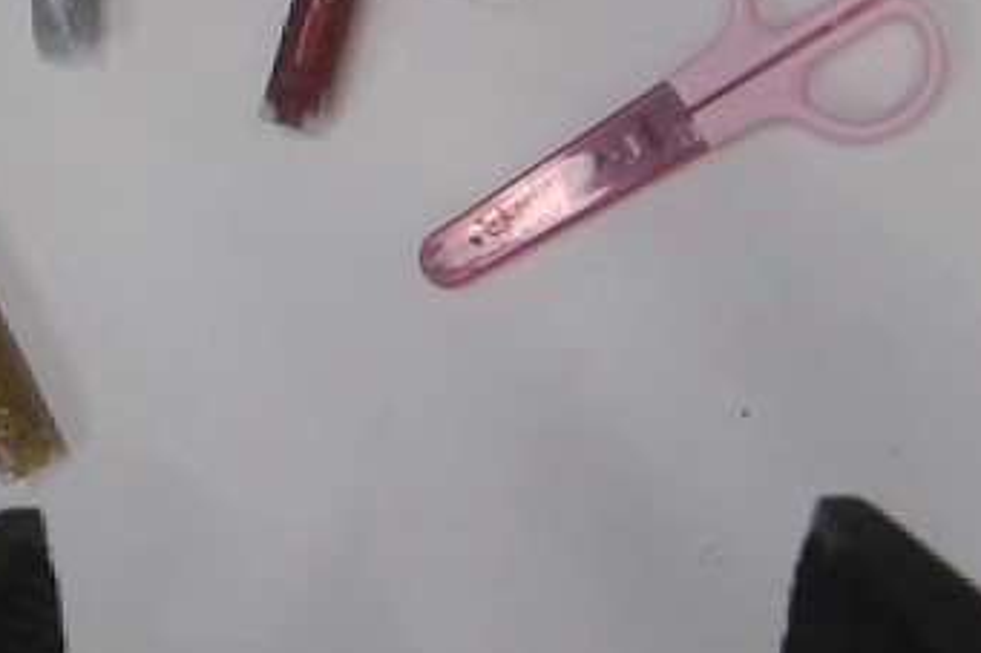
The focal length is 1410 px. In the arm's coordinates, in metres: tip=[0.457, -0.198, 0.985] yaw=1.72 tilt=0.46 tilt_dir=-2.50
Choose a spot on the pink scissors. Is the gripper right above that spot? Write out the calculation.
Pink scissors: at (657, 145)
Going straight down, the gripper lands at: (598, 336)
Gap right in the image ≈ 0.012 m
Gap up in the image ≈ 0.043 m
Image right, in the arm's axes = (cos(yaw), sin(yaw)) = (cos(1.72), sin(1.72)) = (-0.149, 0.989)
Image up, in the arm's axes = (-sin(yaw), cos(yaw)) = (-0.989, -0.149)
Move = gap right * image right + gap up * image up = 0.012 * (-0.149, 0.989) + 0.043 * (-0.989, -0.149) = (-0.044, 0.005) m
Goal = tip + move = (0.457, -0.198) + (-0.044, 0.005) = (0.413, -0.193) m
Distance to move = sqrt((-0.044)^2 + 0.005^2) = 0.044 m
Lined up (within 0.02 m)? 0.044 >= 0.02, so no
